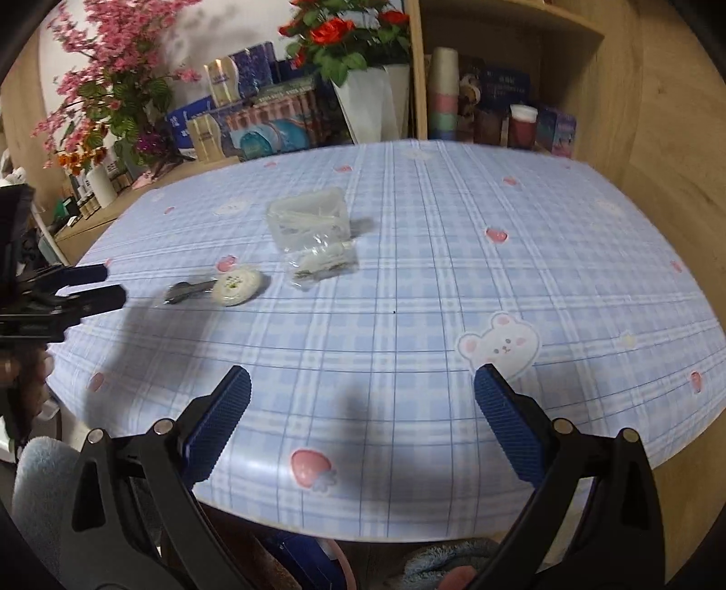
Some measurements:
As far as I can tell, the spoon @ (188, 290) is 10.2 in from the camera.
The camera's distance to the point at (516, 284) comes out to 8.7 in.
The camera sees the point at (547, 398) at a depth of 5.9 in.
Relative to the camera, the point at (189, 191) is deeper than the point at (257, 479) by 14.0 in.
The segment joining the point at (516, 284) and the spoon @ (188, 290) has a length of 12.8 in.
